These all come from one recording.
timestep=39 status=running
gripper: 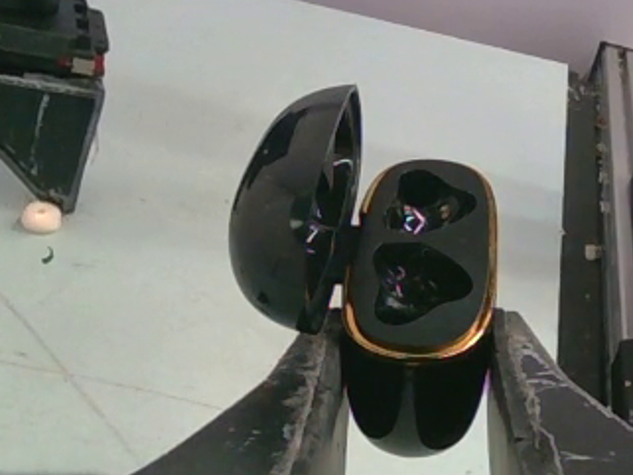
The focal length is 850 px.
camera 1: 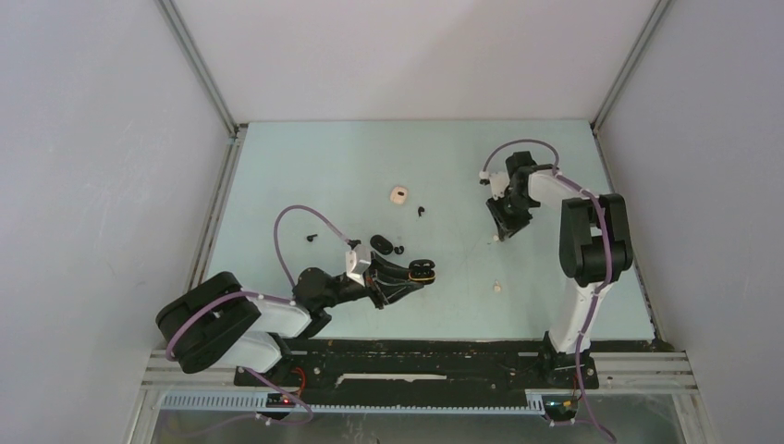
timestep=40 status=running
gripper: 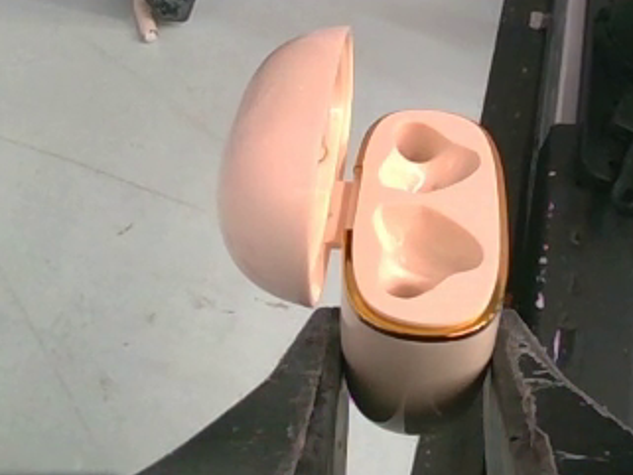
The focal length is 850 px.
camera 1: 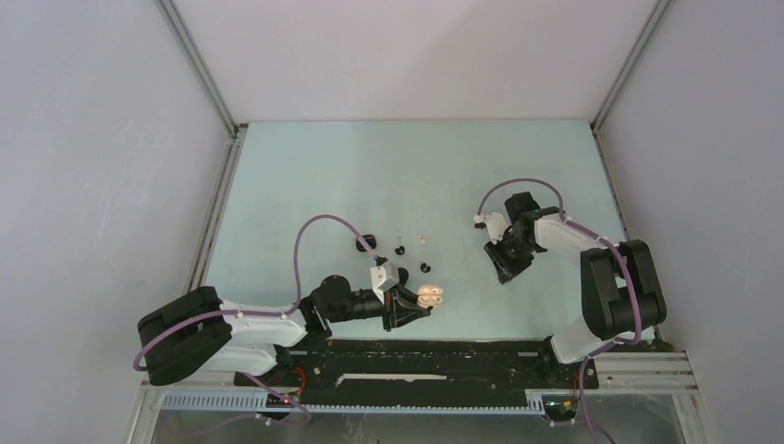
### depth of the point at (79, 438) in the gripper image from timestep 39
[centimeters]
It's 34.8 cm away.

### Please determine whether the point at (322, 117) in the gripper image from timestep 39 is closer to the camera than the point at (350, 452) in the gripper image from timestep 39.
Yep

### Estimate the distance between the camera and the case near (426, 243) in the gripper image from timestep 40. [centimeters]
The case near (426, 243) in the gripper image from timestep 40 sits about 11.7 cm away.

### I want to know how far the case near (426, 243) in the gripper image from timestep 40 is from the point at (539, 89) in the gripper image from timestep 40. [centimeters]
approx 30.5 cm

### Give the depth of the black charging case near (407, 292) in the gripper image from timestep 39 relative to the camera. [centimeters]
Somewhere near 12.8 cm.

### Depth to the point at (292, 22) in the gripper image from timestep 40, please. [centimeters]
38.0 cm, roughly.

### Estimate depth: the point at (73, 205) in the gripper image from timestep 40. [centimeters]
30.4 cm.

